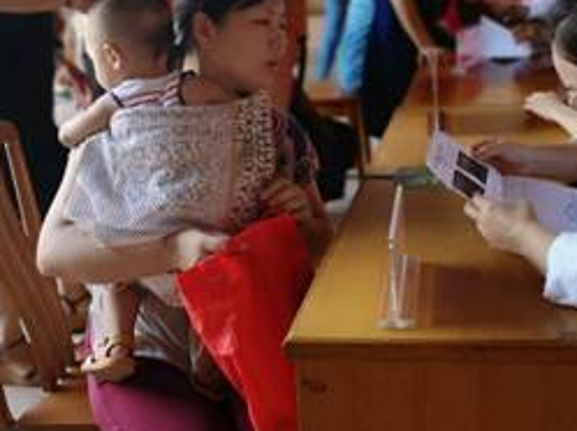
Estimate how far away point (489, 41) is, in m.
2.848
